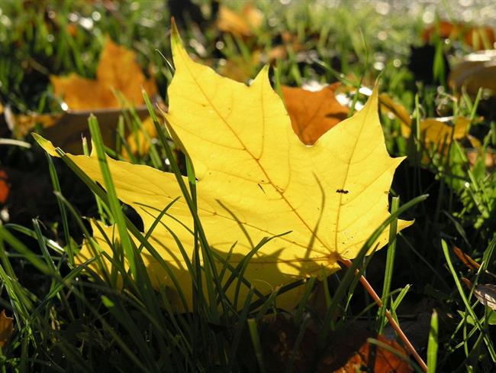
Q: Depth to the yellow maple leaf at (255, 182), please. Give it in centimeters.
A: The yellow maple leaf at (255, 182) sits about 32.8 centimeters away.
